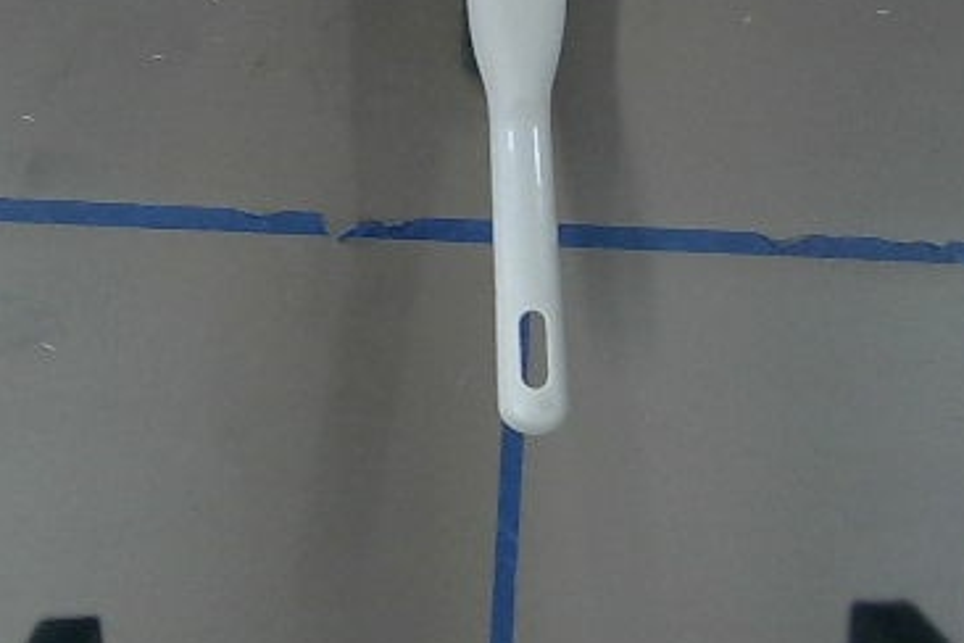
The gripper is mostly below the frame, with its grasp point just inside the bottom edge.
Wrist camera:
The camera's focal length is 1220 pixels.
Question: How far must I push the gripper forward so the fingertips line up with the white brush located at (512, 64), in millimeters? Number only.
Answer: 310

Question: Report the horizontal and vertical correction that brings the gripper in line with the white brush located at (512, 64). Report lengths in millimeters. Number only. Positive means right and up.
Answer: (36, 77)

